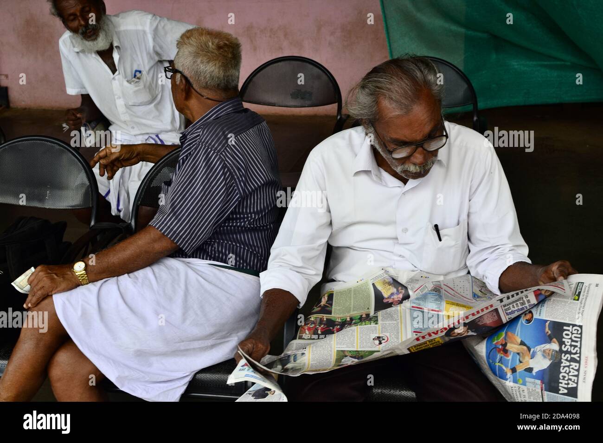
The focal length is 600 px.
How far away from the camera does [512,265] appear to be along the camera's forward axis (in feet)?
5.88

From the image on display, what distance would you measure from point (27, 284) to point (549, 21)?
3.13 meters

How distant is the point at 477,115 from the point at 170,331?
6.74 feet

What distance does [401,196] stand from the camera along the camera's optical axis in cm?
190

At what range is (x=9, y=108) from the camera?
7.28m

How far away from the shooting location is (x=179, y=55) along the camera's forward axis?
2102 mm

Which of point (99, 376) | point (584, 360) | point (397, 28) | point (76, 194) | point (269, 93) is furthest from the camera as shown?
point (397, 28)

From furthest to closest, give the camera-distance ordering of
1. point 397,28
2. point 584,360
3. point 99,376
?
1. point 397,28
2. point 99,376
3. point 584,360

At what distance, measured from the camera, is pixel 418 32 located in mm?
4148

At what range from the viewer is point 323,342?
5.32 ft

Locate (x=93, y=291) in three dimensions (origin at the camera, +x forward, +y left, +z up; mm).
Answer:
(1849, 639, -216)

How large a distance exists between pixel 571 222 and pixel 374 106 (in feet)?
8.70

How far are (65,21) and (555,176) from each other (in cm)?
356

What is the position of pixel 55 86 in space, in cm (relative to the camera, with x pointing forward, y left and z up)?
(714, 292, 160)

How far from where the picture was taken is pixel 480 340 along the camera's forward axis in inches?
65.4

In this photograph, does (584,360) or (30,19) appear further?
(30,19)

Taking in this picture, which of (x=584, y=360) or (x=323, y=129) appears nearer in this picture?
(x=584, y=360)

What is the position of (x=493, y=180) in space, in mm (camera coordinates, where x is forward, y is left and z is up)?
(1884, -602, 127)

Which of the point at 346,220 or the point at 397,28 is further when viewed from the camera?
the point at 397,28

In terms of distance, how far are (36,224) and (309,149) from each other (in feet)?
8.67

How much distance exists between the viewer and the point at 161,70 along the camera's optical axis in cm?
343

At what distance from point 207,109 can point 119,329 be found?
0.84 metres

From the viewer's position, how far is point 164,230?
74.4 inches
